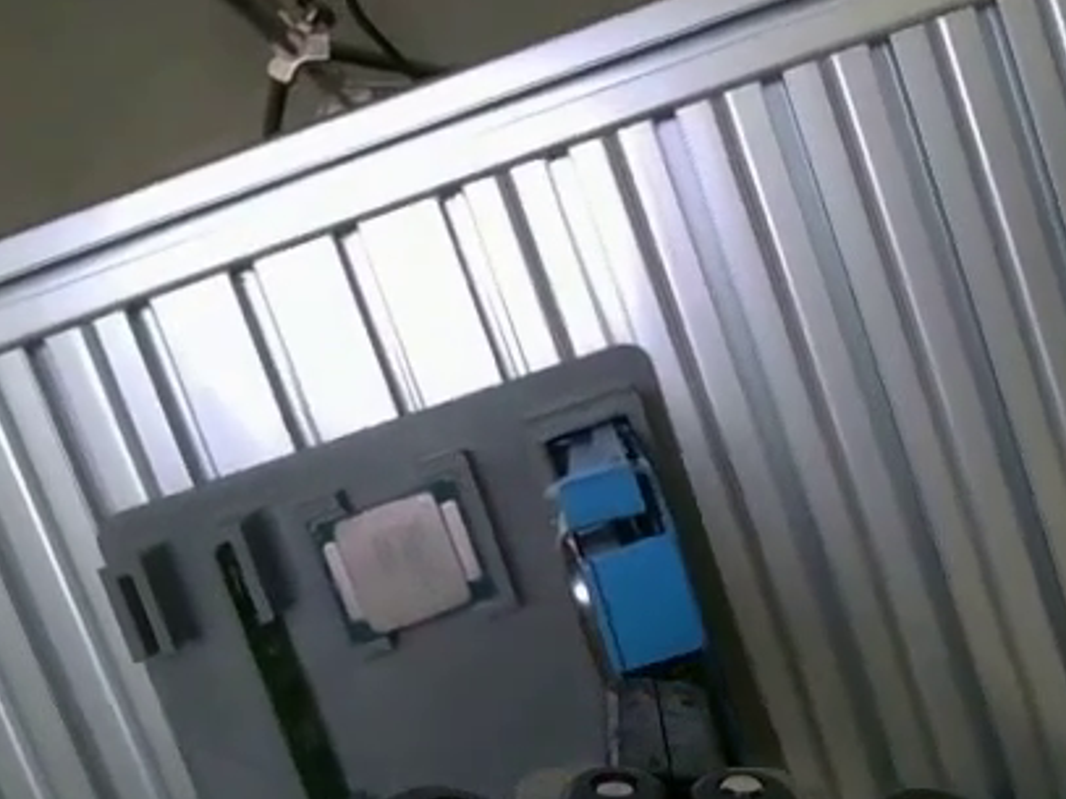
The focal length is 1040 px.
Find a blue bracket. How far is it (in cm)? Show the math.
Position in the image: (614, 514)
Endpoints: (575, 563), (675, 530)
Apparent span = √((675 − 575)² + (563 − 530)²) = 105 px
Actual span ≈ 2.2 cm
Depth = focal length × actual span ÷ apparent span = 1040 × 2.2 ÷ 105 = 21.8 cm
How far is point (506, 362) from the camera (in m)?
0.368
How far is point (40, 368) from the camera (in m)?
0.370
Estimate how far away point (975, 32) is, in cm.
36.1
